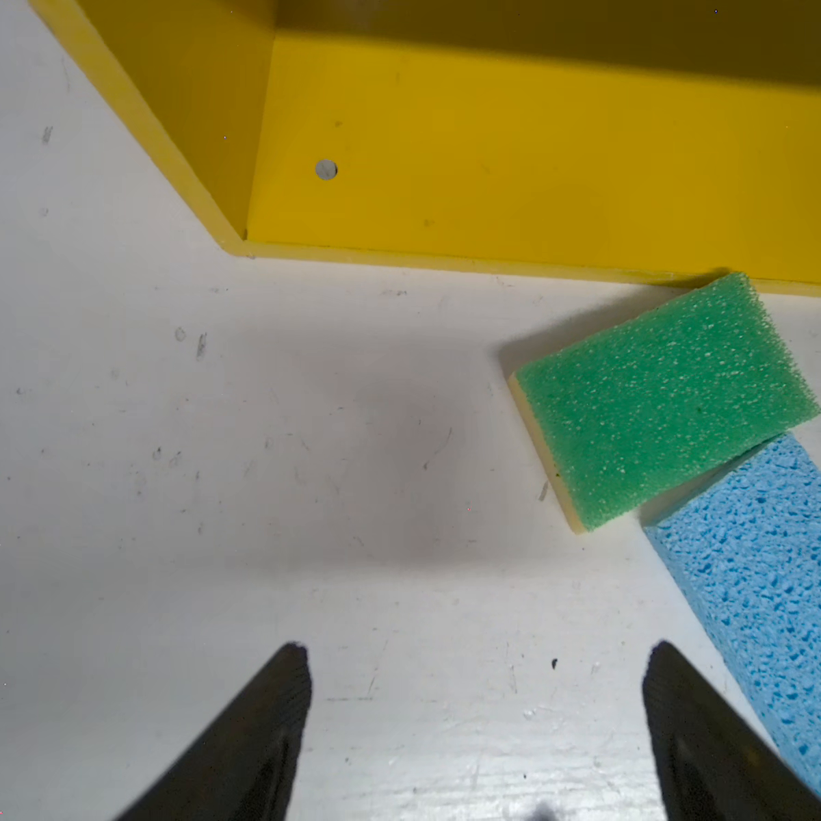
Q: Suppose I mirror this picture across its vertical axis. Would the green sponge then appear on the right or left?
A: Left.
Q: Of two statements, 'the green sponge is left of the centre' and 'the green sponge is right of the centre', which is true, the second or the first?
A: The second.
